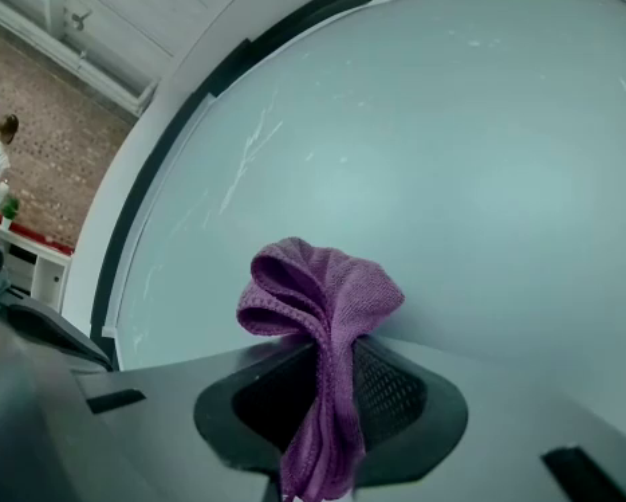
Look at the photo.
[request] What's the range from the camera to the spot at pixel (377, 244)? Report lengths in centimeters. Digits only.
[reply] 13.9
[request] What's the range from the camera to the spot at pixel (335, 95)? Report lengths in centimeters. Digits only.
[reply] 23.1
[request] What's the range from the camera to the spot at pixel (412, 267)? Report lengths in centimeters. Digits only.
[reply] 12.0
[request] What's the range from the camera to the spot at pixel (471, 129)? Report lengths in centimeters. Digits only.
[reply] 11.6
